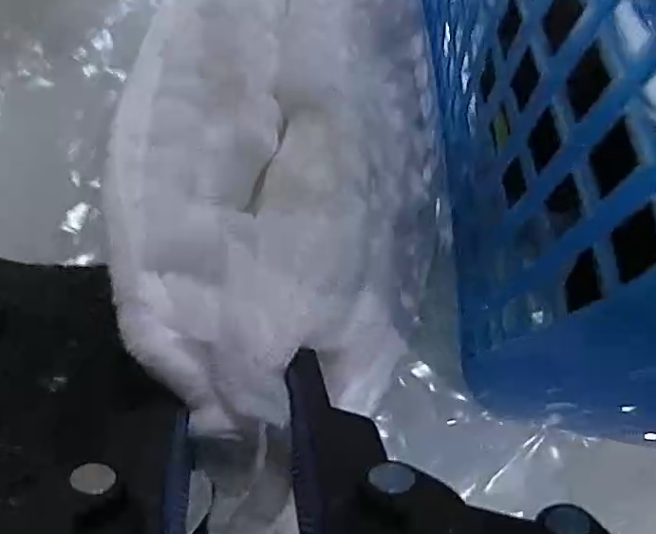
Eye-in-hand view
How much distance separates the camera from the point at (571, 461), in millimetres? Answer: 146 millimetres
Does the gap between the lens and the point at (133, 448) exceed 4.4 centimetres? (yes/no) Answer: yes
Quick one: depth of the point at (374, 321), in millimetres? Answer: 130 millimetres
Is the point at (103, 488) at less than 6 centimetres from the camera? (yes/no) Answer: no
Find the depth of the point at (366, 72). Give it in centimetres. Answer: 15 centimetres
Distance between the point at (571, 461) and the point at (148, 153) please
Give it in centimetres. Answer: 13 centimetres
